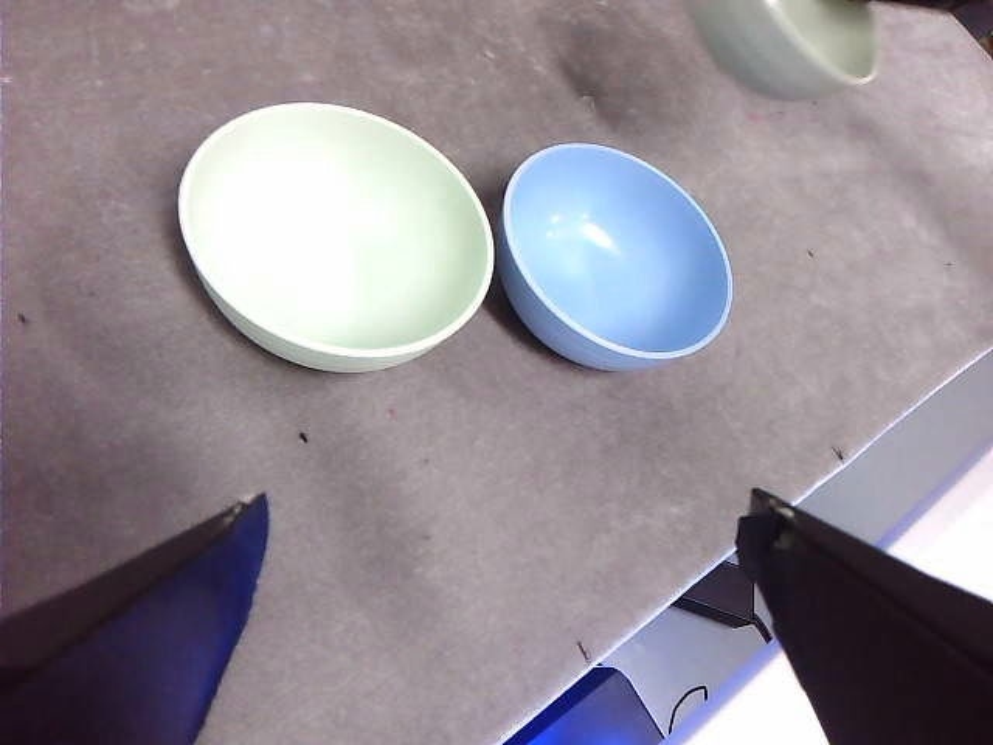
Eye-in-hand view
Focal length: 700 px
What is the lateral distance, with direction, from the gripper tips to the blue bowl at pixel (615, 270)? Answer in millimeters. Should be 65 mm right.
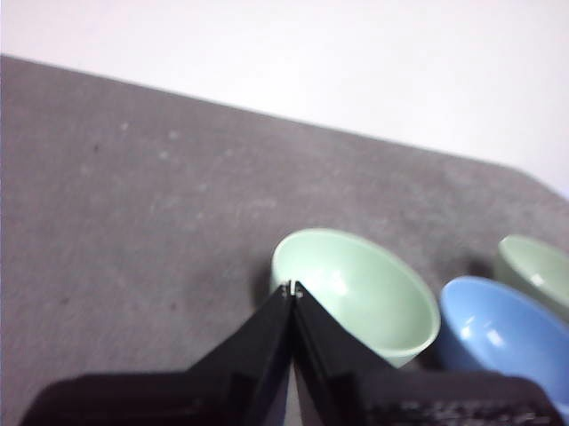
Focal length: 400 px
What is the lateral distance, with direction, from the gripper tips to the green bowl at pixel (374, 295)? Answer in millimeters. Should be 76 mm right.
